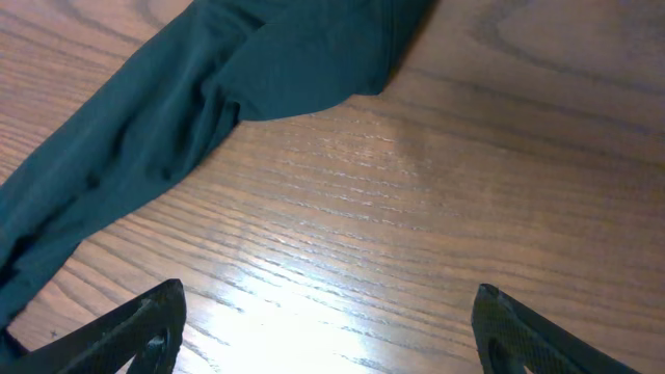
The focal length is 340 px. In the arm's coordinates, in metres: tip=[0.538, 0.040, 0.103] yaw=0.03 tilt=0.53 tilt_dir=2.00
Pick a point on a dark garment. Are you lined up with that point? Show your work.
Dark garment: pixel (257, 60)
Going straight down, the gripper lands at: (370, 254)
Error right in the image ≈ -0.069 m
Error up in the image ≈ 0.119 m
Image right, in the arm's axes = (cos(yaw), sin(yaw)) = (cos(0.03), sin(0.03)) = (1.000, 0.030)
Image up, in the arm's axes = (-sin(yaw), cos(yaw)) = (-0.030, 1.000)
Move = error right × image right + error up × image up = -0.069 × (1.000, 0.030) + 0.119 × (-0.030, 1.000) = (-0.073, 0.117) m
New position = tip + move = (0.538, 0.040) + (-0.073, 0.117) = (0.465, 0.157) m
Length of the move = √((-0.073)² + 0.117²) = 0.138 m
Lined up (within 0.02 m)? 0.138 ≥ 0.02, so no
